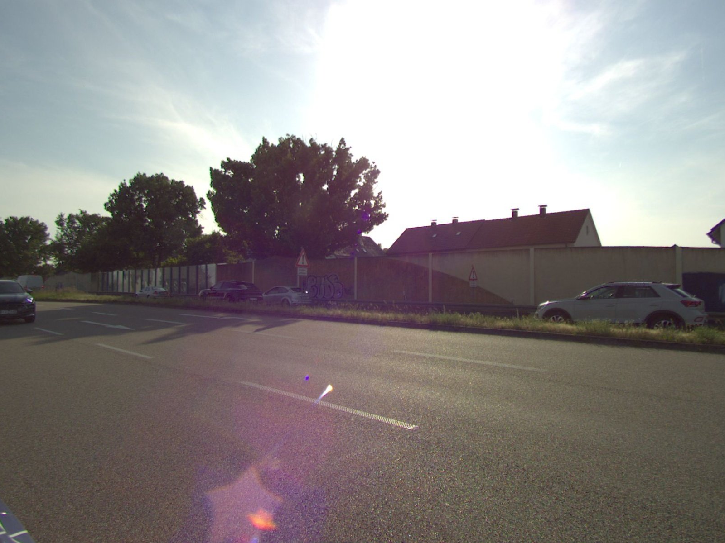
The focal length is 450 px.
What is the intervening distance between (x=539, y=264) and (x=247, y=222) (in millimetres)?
24176

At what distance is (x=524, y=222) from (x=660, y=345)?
137 ft

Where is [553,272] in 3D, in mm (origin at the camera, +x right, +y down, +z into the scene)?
(9312, 22, 22683)

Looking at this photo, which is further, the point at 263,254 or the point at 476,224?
the point at 476,224

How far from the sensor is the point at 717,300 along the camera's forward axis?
11288 millimetres

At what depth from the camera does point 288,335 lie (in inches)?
491

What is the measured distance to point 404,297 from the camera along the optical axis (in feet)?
93.3

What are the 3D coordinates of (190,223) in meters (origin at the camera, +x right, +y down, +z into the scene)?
(-24.40, -6.66, 62.67)

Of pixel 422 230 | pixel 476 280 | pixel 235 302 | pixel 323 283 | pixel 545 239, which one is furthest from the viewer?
pixel 422 230

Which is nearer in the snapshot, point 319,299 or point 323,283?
point 319,299

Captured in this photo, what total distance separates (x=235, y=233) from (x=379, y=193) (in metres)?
14.1

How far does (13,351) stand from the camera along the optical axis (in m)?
9.64

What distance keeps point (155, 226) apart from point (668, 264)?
5588 cm

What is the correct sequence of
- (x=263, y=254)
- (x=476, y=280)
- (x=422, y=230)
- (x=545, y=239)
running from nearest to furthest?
(x=476, y=280) < (x=263, y=254) < (x=545, y=239) < (x=422, y=230)

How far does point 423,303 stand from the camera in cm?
2748

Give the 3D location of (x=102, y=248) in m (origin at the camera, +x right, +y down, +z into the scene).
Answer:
(-39.25, -3.35, 66.40)

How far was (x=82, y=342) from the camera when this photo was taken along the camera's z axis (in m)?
11.2

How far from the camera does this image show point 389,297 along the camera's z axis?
1147 inches

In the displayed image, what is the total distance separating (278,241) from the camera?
39062 millimetres

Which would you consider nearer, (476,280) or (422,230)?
(476,280)

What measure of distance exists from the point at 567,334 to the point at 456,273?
15.2 meters

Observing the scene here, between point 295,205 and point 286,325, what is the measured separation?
22788 mm

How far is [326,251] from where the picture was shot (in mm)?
42517
